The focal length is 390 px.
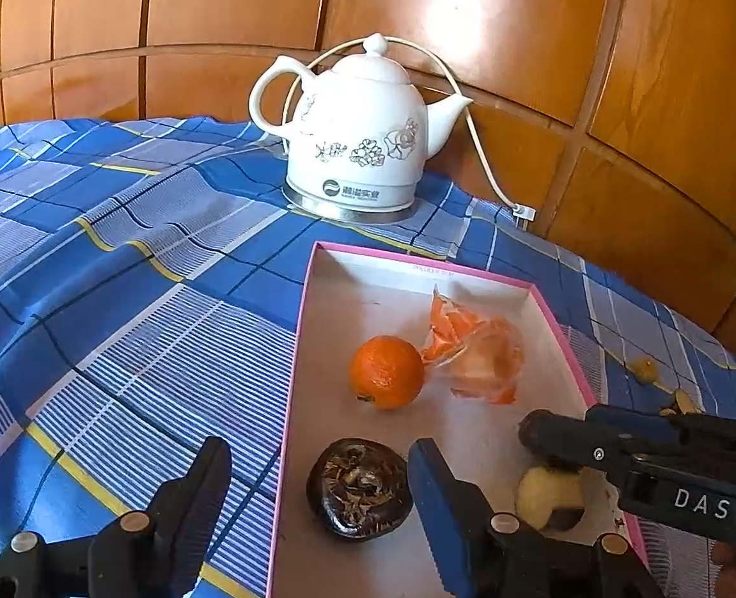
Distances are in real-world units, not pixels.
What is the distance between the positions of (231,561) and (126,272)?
21.3 centimetres

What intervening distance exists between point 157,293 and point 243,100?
1.543 feet

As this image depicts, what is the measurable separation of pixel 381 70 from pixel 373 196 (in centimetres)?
13.4

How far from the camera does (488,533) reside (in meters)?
0.071

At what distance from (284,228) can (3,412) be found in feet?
0.918

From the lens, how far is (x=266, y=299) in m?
0.271

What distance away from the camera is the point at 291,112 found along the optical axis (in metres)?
0.569

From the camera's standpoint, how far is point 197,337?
0.227 metres

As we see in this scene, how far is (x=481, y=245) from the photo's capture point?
40.8 cm

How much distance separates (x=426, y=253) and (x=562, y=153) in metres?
0.292

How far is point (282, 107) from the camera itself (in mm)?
577

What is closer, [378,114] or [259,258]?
[259,258]

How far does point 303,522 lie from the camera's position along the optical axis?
0.491 ft

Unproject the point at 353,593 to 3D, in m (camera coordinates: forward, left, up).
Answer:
(0.128, 0.002, -0.120)

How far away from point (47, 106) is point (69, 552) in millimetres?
1157

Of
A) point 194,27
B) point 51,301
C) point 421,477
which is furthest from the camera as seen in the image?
point 194,27

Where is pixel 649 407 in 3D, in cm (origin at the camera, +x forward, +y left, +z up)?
(28.7, -26.7, -8.9)

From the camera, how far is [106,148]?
0.493 m

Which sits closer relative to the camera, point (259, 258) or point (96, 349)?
point (96, 349)

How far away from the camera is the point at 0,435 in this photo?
12.7cm

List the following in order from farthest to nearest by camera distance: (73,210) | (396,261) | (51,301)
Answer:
(73,210) → (396,261) → (51,301)

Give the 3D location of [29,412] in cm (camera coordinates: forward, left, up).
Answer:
(14.8, 18.3, -5.8)

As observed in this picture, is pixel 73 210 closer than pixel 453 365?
No
